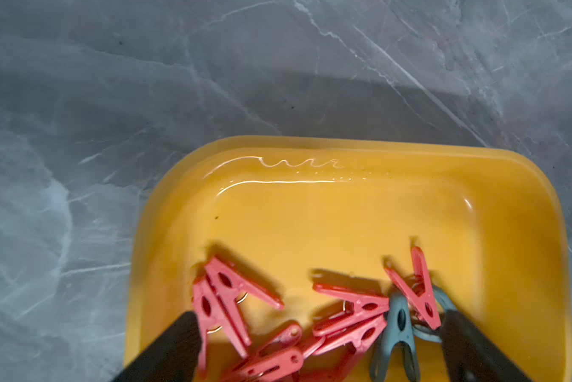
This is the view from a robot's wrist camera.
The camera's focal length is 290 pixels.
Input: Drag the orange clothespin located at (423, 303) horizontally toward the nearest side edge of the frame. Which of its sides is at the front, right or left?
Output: right
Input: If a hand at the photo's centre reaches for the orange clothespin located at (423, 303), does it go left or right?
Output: right
